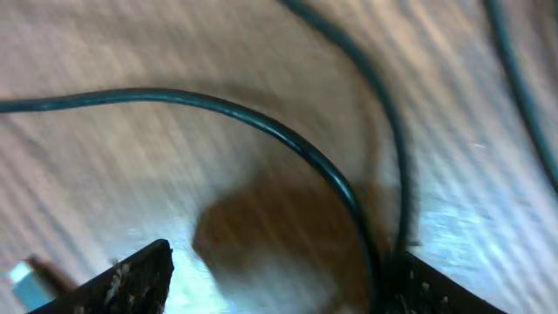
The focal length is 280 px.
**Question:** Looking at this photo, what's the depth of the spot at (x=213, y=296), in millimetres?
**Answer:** 107 mm

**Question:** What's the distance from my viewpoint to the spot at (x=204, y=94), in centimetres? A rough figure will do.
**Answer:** 11 cm

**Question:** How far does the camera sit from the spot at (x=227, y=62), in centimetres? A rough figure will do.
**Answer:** 10 cm

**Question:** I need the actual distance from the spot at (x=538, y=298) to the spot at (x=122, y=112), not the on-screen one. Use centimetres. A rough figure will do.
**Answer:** 16 cm

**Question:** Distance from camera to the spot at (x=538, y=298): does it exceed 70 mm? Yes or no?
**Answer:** yes

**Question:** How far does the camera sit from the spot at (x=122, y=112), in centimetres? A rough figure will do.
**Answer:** 11 cm

